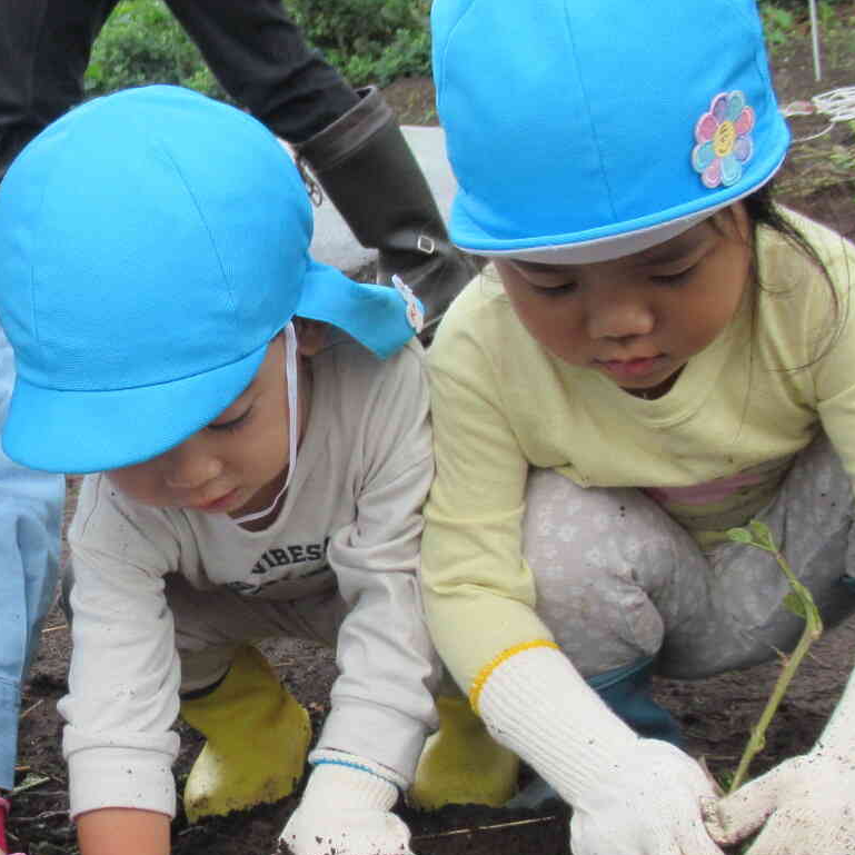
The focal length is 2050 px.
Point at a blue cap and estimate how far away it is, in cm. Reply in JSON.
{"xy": [156, 278], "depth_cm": 112.3}
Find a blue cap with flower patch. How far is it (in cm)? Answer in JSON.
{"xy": [599, 73], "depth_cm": 104.1}
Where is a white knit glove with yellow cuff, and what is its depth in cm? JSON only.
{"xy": [844, 778], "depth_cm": 107.7}
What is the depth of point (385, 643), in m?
1.30
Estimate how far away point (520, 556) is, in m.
1.29
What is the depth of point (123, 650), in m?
1.31
